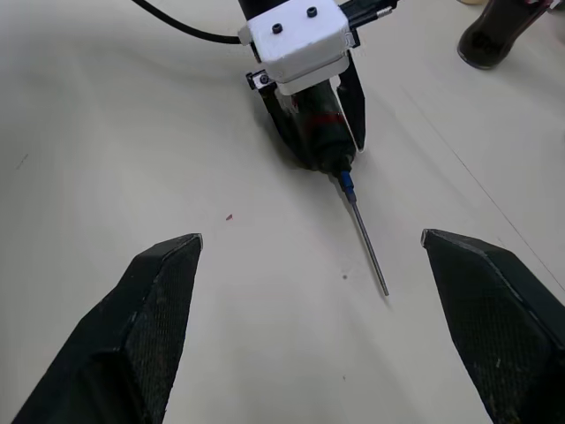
Need to know how much deeper the point at (272, 194) is than the point at (504, 407). No need to be exact. Tell me briefly.
=> I'd say 8 inches.
Need to know how much deeper the point at (411, 92) is than the screwdriver at pixel (320, 132). No need to be exact. Tell me briefly.
=> I'd say 4 inches.
Need to know how much deeper the point at (308, 25) is than the point at (149, 323). No need to be exact. Tell me briefly.
=> I'd say 4 inches.
